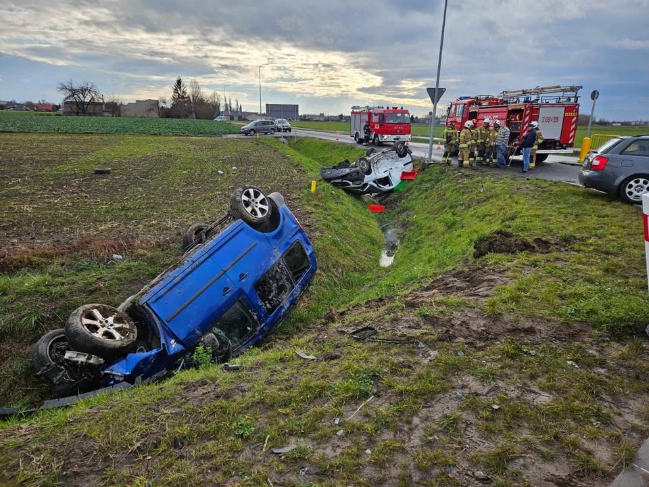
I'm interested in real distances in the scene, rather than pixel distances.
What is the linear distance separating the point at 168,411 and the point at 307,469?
50.8 inches

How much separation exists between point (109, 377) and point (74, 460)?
1.36 meters

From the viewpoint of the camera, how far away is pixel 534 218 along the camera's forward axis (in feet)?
24.9

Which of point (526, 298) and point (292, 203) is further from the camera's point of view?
point (292, 203)

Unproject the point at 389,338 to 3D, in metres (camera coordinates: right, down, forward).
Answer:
(0.67, 0.99, 4.04)

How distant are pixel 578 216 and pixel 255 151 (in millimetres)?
22071

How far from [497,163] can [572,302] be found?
1124 cm

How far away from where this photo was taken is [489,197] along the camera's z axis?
9.81 m

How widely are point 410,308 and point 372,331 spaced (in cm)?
77

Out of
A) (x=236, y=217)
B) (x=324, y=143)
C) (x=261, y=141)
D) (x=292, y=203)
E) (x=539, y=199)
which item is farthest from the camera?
(x=261, y=141)

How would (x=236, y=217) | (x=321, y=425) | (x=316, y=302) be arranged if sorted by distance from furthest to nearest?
(x=316, y=302)
(x=236, y=217)
(x=321, y=425)

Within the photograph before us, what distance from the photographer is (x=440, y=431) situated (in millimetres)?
2729

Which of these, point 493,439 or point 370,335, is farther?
point 370,335

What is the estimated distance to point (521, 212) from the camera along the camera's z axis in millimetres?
8016

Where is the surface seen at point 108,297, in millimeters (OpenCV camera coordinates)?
(-3191, 794, 5750)

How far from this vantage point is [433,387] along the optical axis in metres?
3.14

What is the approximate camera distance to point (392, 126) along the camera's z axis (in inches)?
968

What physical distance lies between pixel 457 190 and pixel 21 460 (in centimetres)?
1102

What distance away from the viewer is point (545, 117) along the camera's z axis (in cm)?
1445

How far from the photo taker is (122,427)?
2.92 m

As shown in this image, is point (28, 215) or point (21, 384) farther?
point (28, 215)

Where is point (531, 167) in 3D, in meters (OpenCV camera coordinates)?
(7.01, -2.57, 13.17)

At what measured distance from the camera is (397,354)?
12.1 feet
